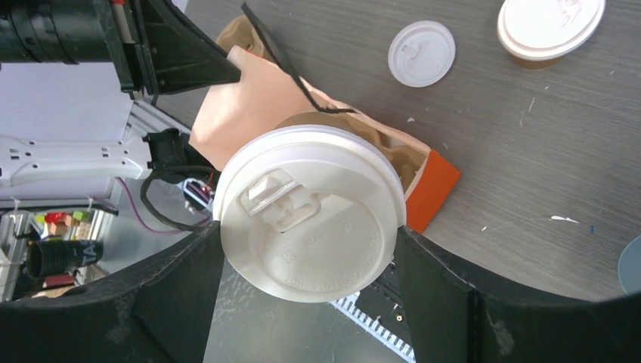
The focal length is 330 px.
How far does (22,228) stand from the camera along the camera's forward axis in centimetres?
108.0

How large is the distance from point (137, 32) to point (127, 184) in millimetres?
693

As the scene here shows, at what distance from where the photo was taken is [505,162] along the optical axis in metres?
0.430

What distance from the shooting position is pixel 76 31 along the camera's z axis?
240 millimetres

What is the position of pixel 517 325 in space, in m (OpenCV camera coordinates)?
(0.034, 0.024, 0.055)

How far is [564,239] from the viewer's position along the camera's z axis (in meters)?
0.399

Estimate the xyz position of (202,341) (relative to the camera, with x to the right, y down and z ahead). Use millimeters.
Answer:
(-39, 53, 111)

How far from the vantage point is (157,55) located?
10.75 inches

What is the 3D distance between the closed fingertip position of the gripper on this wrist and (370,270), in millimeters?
35

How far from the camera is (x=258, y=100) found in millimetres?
332

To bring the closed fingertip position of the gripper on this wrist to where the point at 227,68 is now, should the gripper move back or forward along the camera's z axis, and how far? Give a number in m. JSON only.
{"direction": "forward", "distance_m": 0.160}

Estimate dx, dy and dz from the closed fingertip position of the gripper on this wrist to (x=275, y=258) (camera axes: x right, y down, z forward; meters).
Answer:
(-0.016, 0.015, -0.001)

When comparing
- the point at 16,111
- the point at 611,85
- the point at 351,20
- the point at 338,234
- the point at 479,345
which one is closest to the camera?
the point at 479,345

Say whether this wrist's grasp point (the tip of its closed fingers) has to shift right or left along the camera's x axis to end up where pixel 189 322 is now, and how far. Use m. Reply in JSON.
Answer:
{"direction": "left", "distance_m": 0.035}

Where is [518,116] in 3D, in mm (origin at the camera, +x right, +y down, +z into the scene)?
(264, -91, 423)

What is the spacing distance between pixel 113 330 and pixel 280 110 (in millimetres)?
300

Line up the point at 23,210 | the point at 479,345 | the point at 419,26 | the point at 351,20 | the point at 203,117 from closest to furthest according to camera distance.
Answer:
1. the point at 479,345
2. the point at 203,117
3. the point at 419,26
4. the point at 351,20
5. the point at 23,210

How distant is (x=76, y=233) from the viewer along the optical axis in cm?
94.3

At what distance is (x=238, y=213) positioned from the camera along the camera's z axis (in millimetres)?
136

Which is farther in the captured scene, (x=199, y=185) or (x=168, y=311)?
(x=199, y=185)

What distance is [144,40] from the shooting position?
254mm

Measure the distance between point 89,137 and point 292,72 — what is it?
54.9 centimetres

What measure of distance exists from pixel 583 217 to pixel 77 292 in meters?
0.493

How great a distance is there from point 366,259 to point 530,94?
0.399m

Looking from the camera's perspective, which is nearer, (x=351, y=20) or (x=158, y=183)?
(x=351, y=20)

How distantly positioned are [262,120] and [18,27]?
0.645 ft

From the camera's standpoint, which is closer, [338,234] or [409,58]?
[338,234]
